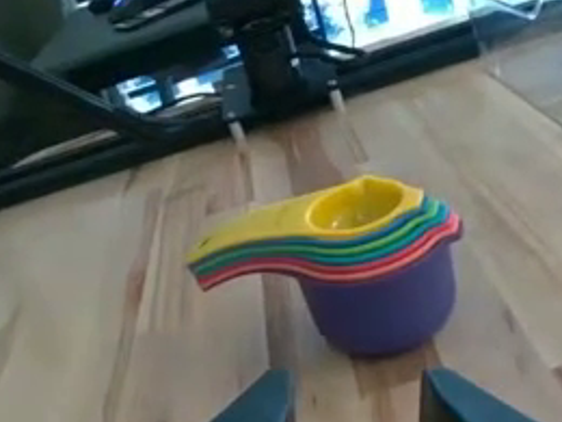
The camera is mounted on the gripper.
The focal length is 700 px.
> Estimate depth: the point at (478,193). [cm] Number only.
48
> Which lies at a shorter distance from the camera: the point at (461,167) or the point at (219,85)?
point at (461,167)
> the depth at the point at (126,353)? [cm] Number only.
44
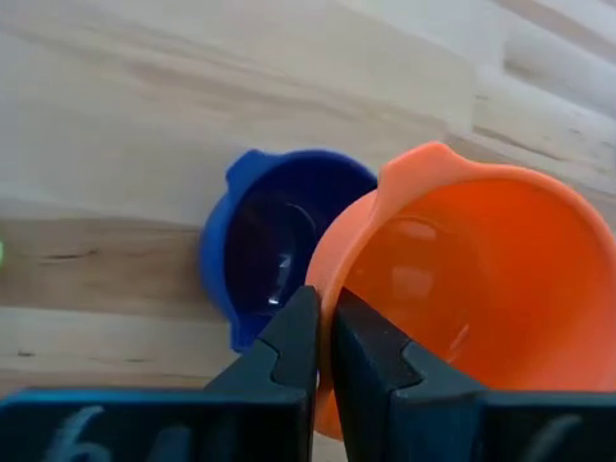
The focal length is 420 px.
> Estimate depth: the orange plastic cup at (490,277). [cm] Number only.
14
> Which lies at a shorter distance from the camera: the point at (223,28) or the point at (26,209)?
point at (26,209)
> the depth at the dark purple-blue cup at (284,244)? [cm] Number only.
21
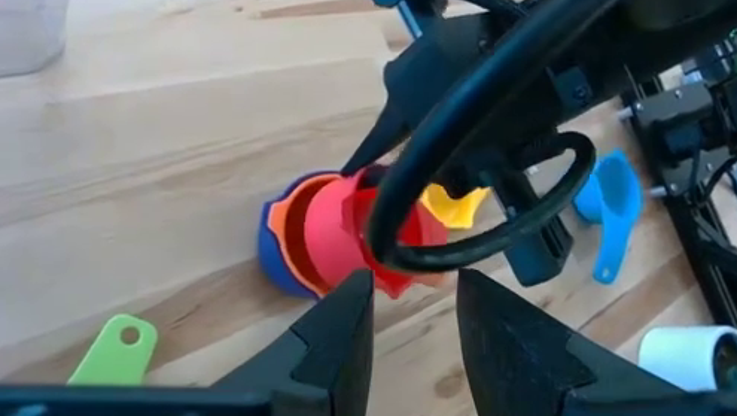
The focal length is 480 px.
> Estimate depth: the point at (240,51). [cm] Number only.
38
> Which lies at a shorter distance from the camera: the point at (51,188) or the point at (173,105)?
point at (51,188)
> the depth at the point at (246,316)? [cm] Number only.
33
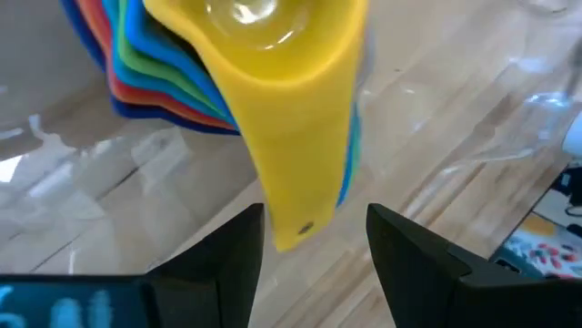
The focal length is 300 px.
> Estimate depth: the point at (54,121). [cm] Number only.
11
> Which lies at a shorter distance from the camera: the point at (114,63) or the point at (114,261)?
point at (114,63)
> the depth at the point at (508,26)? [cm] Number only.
28
